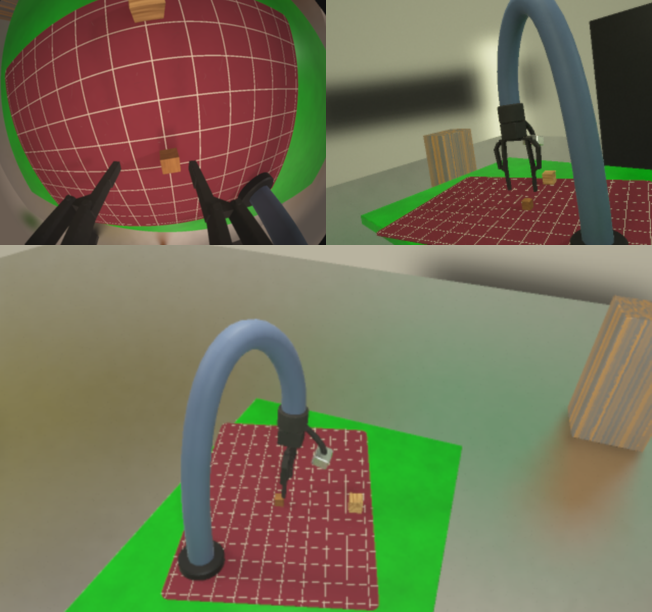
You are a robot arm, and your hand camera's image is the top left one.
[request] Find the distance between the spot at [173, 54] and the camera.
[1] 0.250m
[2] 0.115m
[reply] 2
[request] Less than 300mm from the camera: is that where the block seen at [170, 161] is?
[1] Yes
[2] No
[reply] 1
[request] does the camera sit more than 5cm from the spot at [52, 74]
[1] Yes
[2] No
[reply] 1
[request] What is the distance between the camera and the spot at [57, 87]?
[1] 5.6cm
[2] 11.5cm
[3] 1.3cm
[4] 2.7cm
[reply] 2
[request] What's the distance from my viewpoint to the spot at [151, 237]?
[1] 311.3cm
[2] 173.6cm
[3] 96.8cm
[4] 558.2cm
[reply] 2
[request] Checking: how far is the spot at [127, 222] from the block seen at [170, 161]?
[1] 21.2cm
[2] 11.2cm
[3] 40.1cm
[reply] 1
